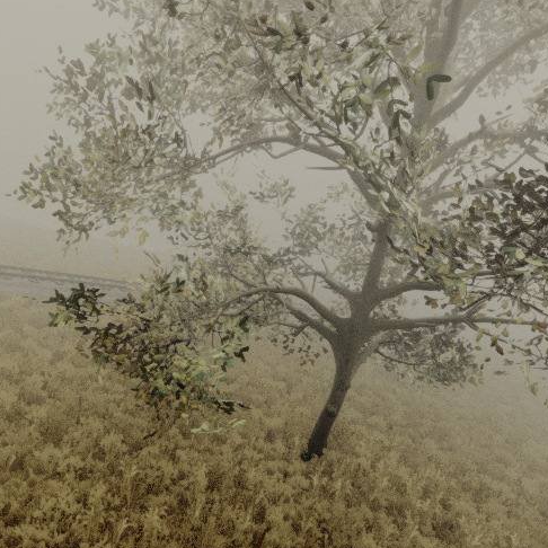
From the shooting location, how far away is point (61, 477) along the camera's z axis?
609 cm

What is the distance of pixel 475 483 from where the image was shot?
32.4 feet

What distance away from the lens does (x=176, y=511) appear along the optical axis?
6.13 meters

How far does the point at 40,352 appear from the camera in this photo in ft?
32.8

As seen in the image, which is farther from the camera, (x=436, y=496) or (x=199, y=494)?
(x=436, y=496)

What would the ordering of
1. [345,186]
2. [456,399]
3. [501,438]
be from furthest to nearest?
[456,399] → [501,438] → [345,186]

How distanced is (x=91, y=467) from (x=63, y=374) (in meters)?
4.47

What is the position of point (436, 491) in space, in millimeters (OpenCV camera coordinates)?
(3833, 5140, 8261)

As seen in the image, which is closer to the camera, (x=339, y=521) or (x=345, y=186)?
(x=339, y=521)

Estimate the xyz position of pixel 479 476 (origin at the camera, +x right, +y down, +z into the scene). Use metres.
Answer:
(5.90, 5.85, 10.14)

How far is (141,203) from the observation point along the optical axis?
755 cm

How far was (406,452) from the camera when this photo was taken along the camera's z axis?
10322 millimetres

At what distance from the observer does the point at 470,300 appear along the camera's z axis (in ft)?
16.9

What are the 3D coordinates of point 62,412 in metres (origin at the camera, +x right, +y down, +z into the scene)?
(-4.56, 3.00, 7.44)

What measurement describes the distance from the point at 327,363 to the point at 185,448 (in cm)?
1045

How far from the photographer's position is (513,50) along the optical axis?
752cm

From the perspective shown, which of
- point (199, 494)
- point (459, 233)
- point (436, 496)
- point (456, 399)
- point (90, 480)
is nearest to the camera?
point (459, 233)

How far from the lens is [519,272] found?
382 centimetres

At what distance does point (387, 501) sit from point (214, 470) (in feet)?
12.7

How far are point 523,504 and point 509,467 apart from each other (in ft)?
6.03

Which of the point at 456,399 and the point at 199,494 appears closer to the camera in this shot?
the point at 199,494
